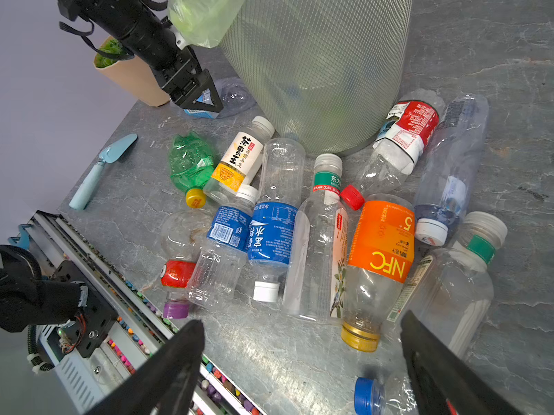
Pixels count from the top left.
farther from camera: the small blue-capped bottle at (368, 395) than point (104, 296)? no
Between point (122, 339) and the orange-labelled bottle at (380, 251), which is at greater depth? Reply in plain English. Of point (122, 339) and the orange-labelled bottle at (380, 251), the one with the larger depth is point (122, 339).
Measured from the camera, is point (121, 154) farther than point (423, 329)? yes
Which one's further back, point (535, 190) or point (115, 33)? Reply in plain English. From the camera's viewpoint, the farther of point (535, 190) and point (115, 33) is point (115, 33).
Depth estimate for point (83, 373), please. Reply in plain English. The depth of point (83, 373) is 40.8 cm.
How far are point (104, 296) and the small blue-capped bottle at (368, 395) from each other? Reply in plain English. The distance of point (104, 296) from the small blue-capped bottle at (368, 395) is about 45.5 cm.
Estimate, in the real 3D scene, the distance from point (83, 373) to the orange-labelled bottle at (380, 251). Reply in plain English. The Euclidean distance from point (83, 373) to the orange-labelled bottle at (380, 251) measures 48.5 cm.
